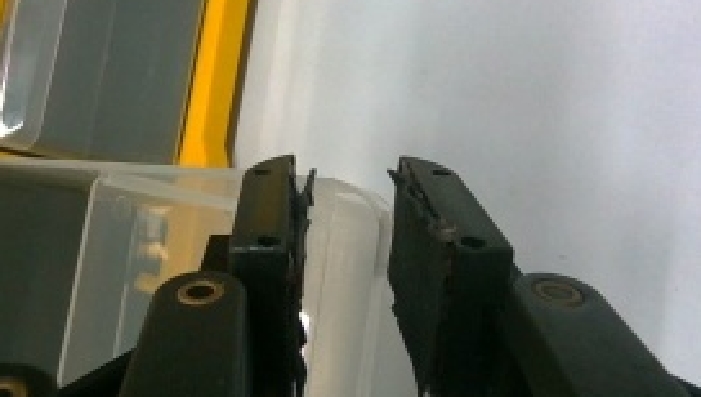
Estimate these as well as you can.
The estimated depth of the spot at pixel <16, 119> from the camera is 15.8 cm.
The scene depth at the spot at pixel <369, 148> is 21.0 cm.
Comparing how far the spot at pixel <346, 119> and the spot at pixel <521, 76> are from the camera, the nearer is the spot at pixel <521, 76>.
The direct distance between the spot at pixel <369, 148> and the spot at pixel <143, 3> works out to 10.2 cm.
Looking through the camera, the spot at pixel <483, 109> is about 19.1 cm away.
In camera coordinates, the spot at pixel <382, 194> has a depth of 20.4 cm.
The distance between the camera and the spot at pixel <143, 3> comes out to 20.5 cm.
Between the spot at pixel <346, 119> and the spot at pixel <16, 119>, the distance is 11.5 cm.
